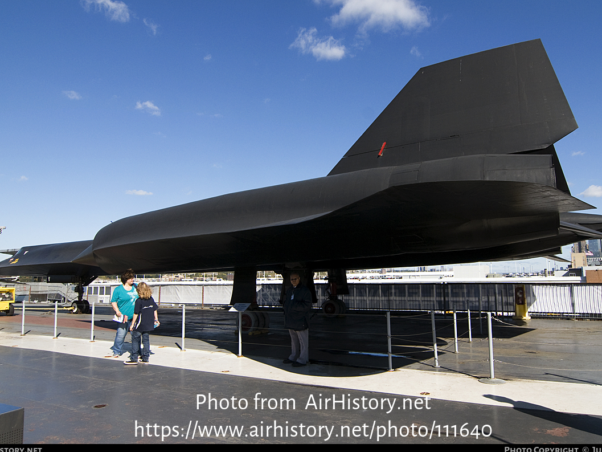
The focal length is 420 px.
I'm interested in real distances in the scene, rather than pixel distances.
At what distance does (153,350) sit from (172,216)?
3521mm

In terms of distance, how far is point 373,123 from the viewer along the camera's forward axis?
8.69 metres

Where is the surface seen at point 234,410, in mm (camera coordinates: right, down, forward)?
(-724, 2030, 4626)

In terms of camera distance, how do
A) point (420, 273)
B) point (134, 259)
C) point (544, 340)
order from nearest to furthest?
point (544, 340), point (134, 259), point (420, 273)

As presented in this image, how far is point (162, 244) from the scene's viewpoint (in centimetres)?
1066

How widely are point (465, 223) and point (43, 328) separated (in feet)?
43.1

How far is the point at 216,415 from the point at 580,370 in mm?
5767

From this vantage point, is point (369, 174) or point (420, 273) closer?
point (369, 174)

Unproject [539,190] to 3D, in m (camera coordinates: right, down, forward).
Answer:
(2.98, -0.45, 5.13)

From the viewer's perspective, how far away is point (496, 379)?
19.2 ft

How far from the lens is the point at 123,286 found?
802cm

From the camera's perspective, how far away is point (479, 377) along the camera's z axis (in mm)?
6028

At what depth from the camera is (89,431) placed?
4.01 meters

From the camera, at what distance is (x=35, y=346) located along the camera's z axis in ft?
31.4

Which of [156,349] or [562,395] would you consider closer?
[562,395]

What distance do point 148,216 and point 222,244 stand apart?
131 inches

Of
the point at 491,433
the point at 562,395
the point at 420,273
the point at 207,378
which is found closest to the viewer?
the point at 491,433

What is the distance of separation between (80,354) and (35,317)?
11304mm

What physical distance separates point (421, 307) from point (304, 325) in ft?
45.3

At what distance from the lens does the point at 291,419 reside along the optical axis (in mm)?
4279

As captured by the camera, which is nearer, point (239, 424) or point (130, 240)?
point (239, 424)

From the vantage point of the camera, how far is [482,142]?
7108mm

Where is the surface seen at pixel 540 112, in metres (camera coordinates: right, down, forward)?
(3.86, -1.84, 6.60)
